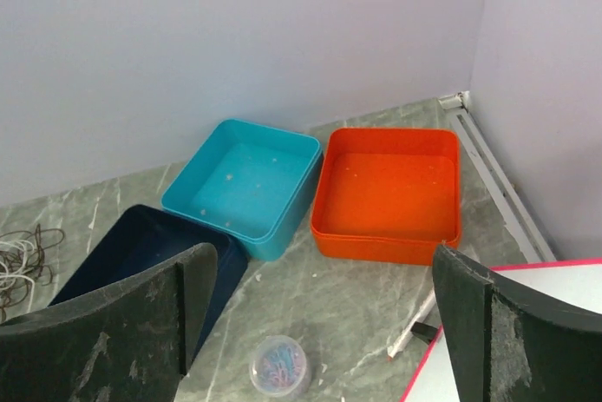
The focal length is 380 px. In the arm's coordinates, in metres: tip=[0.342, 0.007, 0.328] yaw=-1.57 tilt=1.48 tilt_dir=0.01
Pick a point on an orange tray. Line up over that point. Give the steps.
Orange tray: pixel (385, 216)
Spot straight below the gripper: (370, 391)
Offset right in the picture ≈ 0.032 m
Offset up in the picture ≈ 0.222 m
Picture right, in the arm's axes = (cos(yaw), sin(yaw)) = (cos(-1.57), sin(-1.57)) = (0.001, -1.000)
Picture up, in the arm's axes = (-sin(yaw), cos(yaw)) = (1.000, 0.001)
Move = offset right × picture right + offset up × picture up = 0.032 × (0.001, -1.000) + 0.222 × (1.000, 0.001) = (0.222, -0.032) m
Goal = tip + move = (0.342, 0.007) + (0.222, -0.032) = (0.564, -0.025) m
Length of the move = √(0.222² + (-0.032)²) = 0.224 m
Already lined up (within 0.02 m)? 0.224 ≥ 0.02, so no
